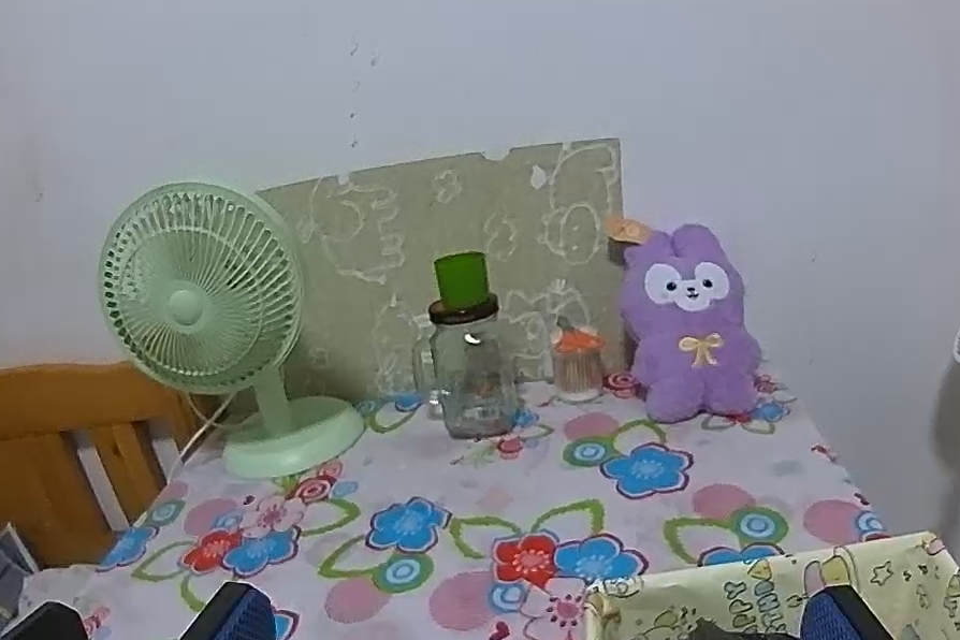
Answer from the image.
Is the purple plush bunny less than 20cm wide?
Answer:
Yes.
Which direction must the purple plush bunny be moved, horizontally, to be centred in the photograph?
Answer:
left
